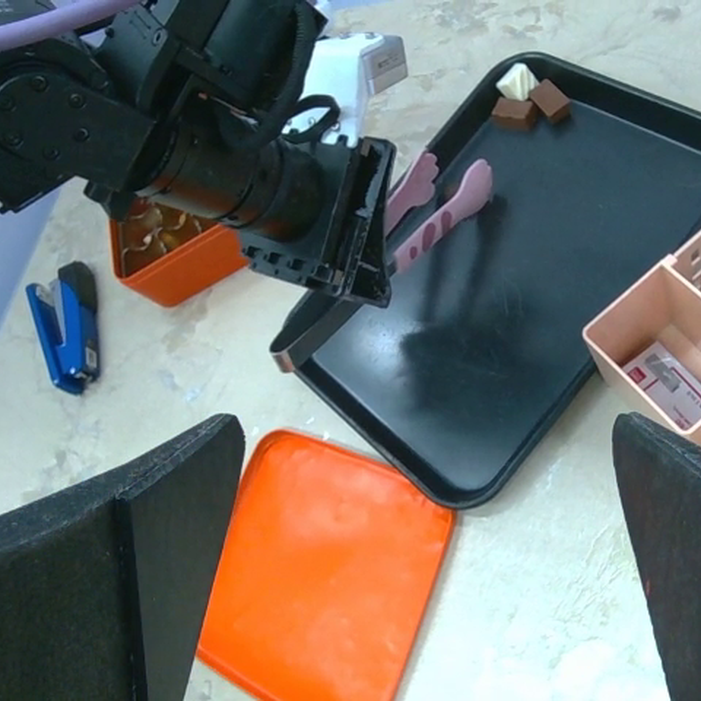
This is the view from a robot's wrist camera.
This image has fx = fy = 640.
How far does the TCP still need to travel forward to reach the level of the orange lid at pixel <336, 533>? -> The approach depth from the fingertips to the orange lid at pixel <336, 533> is about 4.6 inches.
does the gripper need to shift right to line up with the black tray at pixel <453, 371>
(Y/N) -> Y.
Can you confirm the orange lid at pixel <336, 533> lies to the right of the end effector? (Y/N) -> N.
tcp to the black tray at pixel <453, 371> along the approach axis, how far -> For the fingertips to be even with the black tray at pixel <453, 371>, the arm must advance 8.7 inches.
